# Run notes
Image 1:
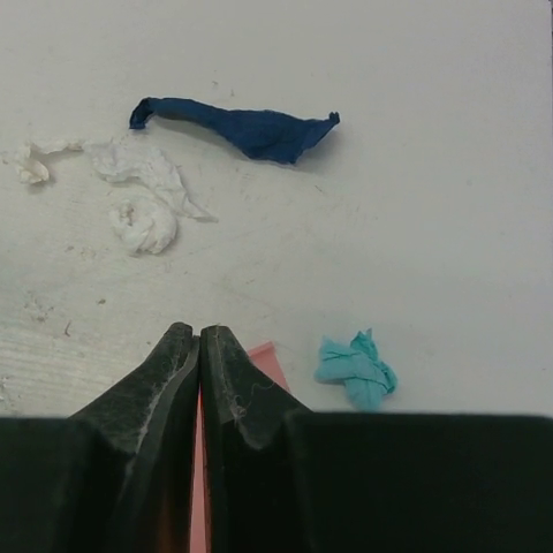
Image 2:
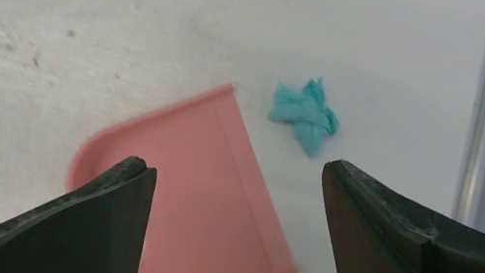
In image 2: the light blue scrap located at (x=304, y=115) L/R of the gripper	Right
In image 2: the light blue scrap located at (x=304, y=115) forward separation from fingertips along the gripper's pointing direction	10.9 cm
